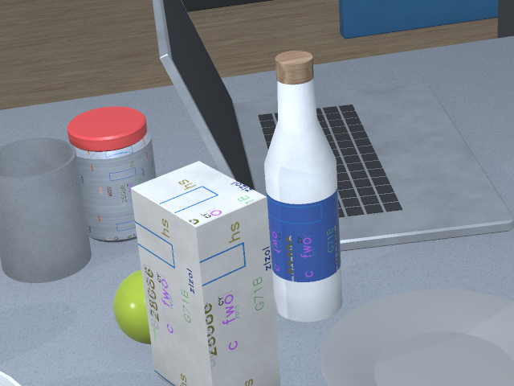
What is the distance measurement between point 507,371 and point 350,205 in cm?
29.4

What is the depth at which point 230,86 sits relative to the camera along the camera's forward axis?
1.53m

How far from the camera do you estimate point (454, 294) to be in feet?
3.42

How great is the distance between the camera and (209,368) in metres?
0.92

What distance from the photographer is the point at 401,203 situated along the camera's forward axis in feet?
3.95

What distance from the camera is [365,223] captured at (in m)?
1.18

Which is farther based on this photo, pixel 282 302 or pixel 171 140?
pixel 171 140

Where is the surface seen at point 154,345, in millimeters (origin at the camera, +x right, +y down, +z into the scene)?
(-82, 122, 981)

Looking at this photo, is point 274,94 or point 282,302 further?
point 274,94

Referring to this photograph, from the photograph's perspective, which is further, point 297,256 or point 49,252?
point 49,252

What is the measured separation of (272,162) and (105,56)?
8.708ft

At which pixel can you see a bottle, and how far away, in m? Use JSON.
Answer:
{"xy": [302, 199], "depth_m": 0.998}

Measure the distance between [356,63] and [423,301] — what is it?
1.945ft

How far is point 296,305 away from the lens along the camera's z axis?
104.7 cm

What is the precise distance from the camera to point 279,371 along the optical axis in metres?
0.96

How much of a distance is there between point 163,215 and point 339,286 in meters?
0.23

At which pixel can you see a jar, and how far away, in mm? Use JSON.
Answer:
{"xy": [112, 167], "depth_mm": 1156}

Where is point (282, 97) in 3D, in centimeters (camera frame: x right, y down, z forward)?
(2.0, -7.6, 97.8)

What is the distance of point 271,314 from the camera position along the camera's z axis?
936 mm
